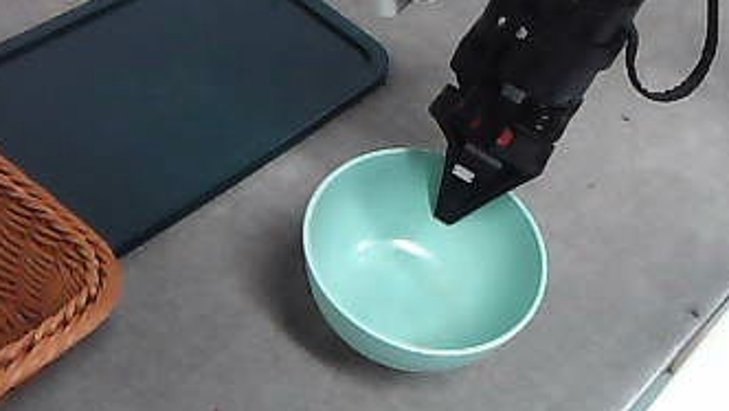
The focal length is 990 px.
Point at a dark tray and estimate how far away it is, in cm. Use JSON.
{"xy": [150, 97], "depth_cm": 59.8}
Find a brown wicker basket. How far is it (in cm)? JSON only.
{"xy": [18, 280], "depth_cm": 48.1}
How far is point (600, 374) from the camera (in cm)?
55.0
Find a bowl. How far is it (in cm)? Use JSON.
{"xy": [418, 291], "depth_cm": 54.8}
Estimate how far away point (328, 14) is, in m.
0.67
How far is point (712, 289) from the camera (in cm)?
60.5
